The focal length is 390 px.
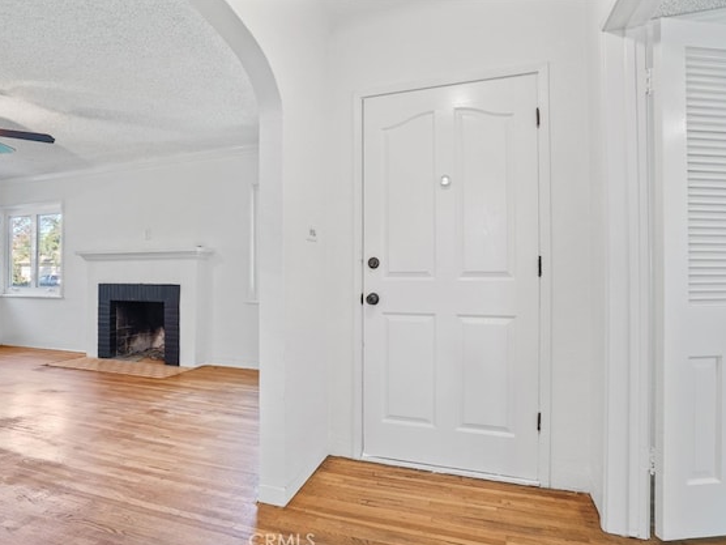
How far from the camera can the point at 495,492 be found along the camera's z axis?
6.26ft

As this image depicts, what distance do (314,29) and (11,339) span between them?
262 inches

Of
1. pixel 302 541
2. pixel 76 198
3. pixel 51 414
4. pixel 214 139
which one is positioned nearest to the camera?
pixel 302 541

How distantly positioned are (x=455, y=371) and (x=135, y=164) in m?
4.90

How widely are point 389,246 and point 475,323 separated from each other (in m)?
0.61

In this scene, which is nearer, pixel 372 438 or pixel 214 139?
pixel 372 438

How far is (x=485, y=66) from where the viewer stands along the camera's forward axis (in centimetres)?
203

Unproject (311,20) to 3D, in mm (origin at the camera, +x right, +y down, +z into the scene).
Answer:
(-271, -1309, 2034)

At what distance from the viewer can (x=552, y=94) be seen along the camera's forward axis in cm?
195

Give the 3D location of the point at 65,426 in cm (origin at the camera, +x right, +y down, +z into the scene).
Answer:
(-210, 109, 268)

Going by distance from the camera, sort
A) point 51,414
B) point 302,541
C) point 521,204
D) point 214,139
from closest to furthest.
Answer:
point 302,541
point 521,204
point 51,414
point 214,139

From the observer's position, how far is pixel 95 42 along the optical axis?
2397mm

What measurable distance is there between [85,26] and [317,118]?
1524 millimetres

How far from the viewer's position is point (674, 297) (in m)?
1.57

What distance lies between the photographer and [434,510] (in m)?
1.75

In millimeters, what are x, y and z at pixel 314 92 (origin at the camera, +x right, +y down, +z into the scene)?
(-260, -948, 2061)

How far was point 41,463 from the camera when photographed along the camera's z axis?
2136 mm

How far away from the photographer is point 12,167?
16.9 ft

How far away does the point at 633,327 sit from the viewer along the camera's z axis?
5.27ft

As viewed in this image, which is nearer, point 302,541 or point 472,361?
point 302,541

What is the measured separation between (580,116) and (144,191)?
494 cm

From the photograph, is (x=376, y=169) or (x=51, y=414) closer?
(x=376, y=169)

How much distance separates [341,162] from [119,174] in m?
4.28
